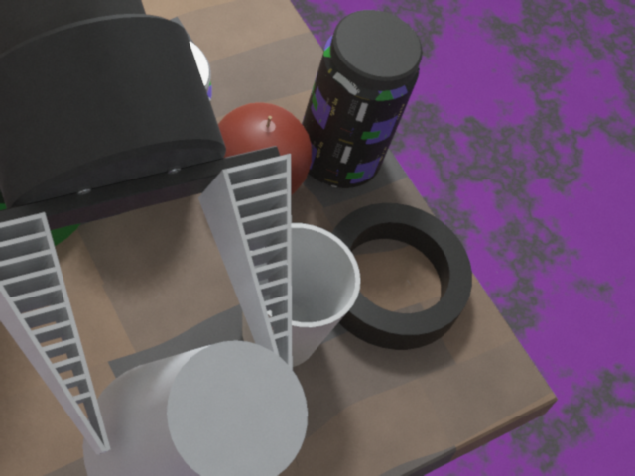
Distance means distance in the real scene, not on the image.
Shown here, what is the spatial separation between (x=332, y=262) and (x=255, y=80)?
219 millimetres

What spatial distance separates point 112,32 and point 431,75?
1584 mm

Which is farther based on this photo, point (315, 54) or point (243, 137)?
point (315, 54)

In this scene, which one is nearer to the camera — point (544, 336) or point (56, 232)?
point (56, 232)

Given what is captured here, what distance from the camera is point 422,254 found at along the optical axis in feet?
2.96

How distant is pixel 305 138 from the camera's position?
0.86m

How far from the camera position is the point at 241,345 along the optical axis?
1.271ft

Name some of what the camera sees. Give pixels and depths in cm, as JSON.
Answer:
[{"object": "cup", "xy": [202, 416], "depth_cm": 37.7}]

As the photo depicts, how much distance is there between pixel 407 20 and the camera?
2.01 meters

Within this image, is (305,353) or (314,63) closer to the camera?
(305,353)

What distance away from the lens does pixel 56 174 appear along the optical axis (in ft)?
1.31

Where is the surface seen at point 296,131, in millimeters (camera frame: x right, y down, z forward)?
(-15, -77, 857)

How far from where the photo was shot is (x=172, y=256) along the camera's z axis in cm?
85.8

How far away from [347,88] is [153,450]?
470 mm

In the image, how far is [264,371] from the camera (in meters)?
0.39

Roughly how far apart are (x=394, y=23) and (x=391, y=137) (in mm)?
89

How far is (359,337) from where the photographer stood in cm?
85.1

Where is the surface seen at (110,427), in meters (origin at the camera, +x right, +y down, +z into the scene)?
(-0.074, 0.068, 0.426)
